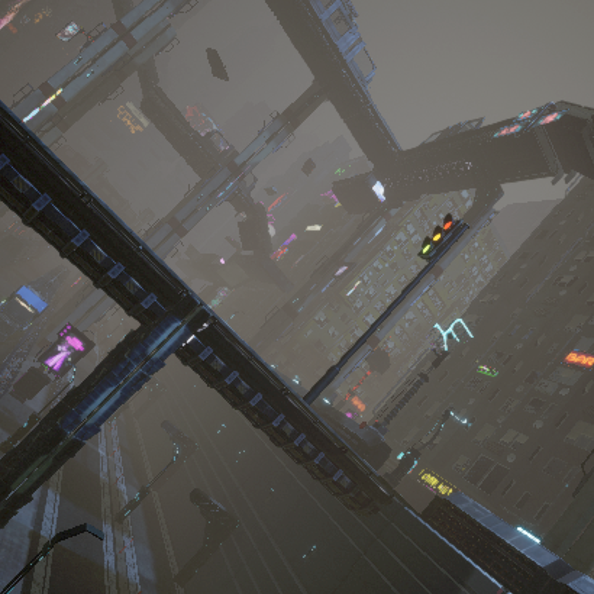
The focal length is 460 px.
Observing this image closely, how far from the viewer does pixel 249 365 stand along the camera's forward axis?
1705 centimetres

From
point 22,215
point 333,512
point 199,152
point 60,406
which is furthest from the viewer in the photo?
point 199,152

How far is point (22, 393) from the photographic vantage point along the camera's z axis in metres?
31.9

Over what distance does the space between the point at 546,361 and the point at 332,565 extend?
24.8 metres

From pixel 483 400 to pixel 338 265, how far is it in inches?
1151

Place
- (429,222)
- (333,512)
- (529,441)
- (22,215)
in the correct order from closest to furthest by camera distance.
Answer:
(22,215) → (333,512) → (529,441) → (429,222)

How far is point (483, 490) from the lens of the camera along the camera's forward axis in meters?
28.7

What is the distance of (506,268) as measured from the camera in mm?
45563

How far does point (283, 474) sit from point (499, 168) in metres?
33.9

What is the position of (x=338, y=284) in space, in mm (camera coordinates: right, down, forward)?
(6632, -1461, 73273)

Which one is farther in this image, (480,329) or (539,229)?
(539,229)

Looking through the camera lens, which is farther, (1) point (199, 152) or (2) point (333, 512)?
(1) point (199, 152)

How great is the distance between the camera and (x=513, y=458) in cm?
2885

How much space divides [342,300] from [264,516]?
4942cm

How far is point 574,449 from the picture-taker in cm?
2821

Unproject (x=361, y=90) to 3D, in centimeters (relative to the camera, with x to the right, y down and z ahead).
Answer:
(698, -2125, 5214)

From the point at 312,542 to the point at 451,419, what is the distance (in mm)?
17721

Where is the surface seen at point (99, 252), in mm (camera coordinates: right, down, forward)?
(-6111, -1245, 15106)

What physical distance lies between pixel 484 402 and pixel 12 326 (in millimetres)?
40250

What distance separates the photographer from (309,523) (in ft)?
75.5

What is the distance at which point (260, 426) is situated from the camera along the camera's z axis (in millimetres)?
18219

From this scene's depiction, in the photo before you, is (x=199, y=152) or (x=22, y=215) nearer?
(x=22, y=215)

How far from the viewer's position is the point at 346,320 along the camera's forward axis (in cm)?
7408
